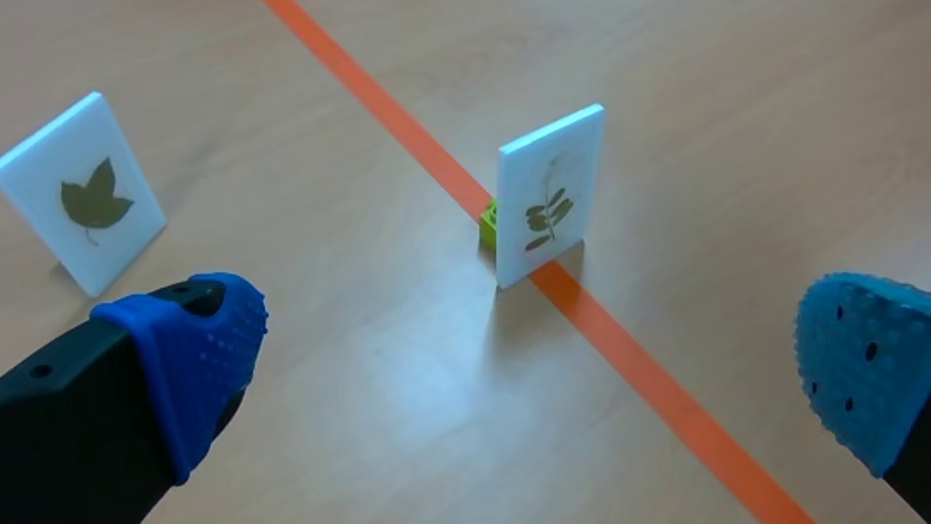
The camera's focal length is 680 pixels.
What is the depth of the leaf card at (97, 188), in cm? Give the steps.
True span ~ 6.1 cm
Endpoints: (38, 234), (135, 161)
Span in pixels = sqrt((135 - 38)**2 + (234 - 161)**2) = 121 px
Depth = focal length * true span / span in pixels = 680 * 6.1 / 121 = 34.3 cm
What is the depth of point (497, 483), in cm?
31.0
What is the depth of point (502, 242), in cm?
34.0
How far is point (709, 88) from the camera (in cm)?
46.1
